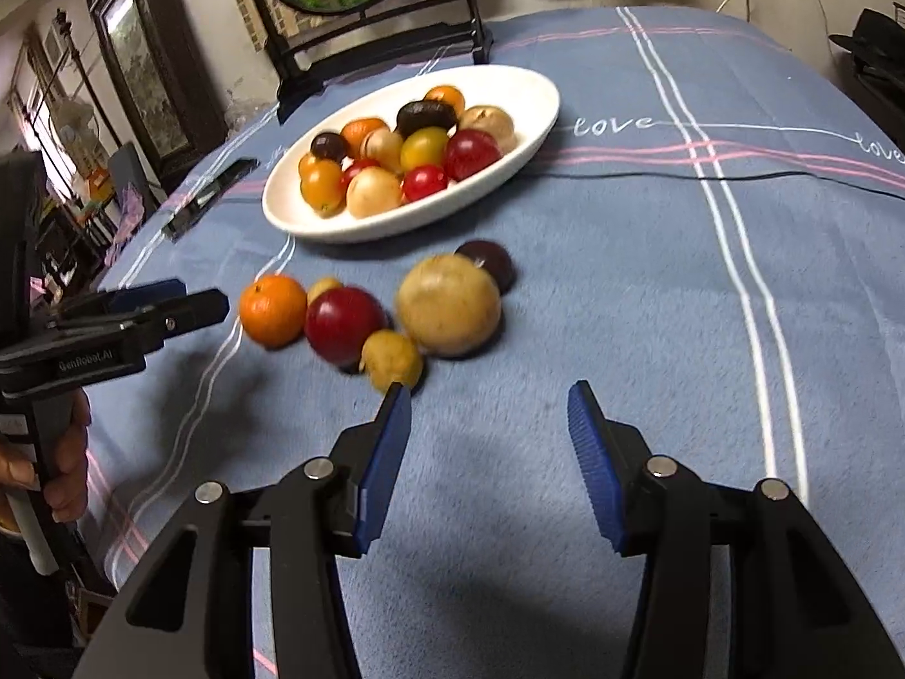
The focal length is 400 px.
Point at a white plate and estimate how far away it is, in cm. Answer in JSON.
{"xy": [528, 95], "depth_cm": 30.8}
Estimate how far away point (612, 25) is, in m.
0.46
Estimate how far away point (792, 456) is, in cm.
10.8
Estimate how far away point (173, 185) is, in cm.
146.1
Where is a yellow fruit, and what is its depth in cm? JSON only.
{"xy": [392, 358], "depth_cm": 16.3}
